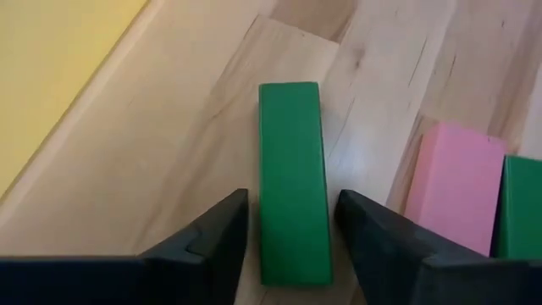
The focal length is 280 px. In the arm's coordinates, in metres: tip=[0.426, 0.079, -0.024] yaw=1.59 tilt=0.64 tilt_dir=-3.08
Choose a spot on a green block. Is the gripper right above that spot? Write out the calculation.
Green block: at (296, 251)
Going straight down, the gripper lands at: (298, 202)
Offset right in the image ≈ -0.002 m
Offset up in the image ≈ -0.017 m
Image right, in the arm's axes = (cos(yaw), sin(yaw)) = (cos(1.59), sin(1.59)) = (-0.019, 1.000)
Image up, in the arm's axes = (-sin(yaw), cos(yaw)) = (-1.000, -0.019)
Move = offset right × image right + offset up × image up = -0.002 × (-0.019, 1.000) + (-0.017) × (-1.000, -0.019) = (0.017, -0.002) m
Target = tip + move = (0.426, 0.079) + (0.017, -0.002) = (0.443, 0.077) m
Distance to move = √(0.017² + (-0.002)²) = 0.017 m
Lined up (within 0.02 m)? 0.017 < 0.02, so yes
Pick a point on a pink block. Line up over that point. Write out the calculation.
Pink block: at (456, 181)
Going straight down, the gripper lands at: (298, 202)
Offset right in the image ≈ 0.048 m
Offset up in the image ≈ 0.003 m
Image right, in the arm's axes = (cos(yaw), sin(yaw)) = (cos(1.59), sin(1.59)) = (-0.019, 1.000)
Image up, in the arm's axes = (-sin(yaw), cos(yaw)) = (-1.000, -0.019)
Move = offset right × image right + offset up × image up = 0.048 × (-0.019, 1.000) + 0.003 × (-1.000, -0.019) = (-0.004, 0.048) m
Target = tip + move = (0.426, 0.079) + (-0.004, 0.048) = (0.422, 0.127) m
Distance to move = √((-0.004)² + 0.048²) = 0.048 m
Lined up before moving (within 0.02 m)? 0.048 ≥ 0.02, so no
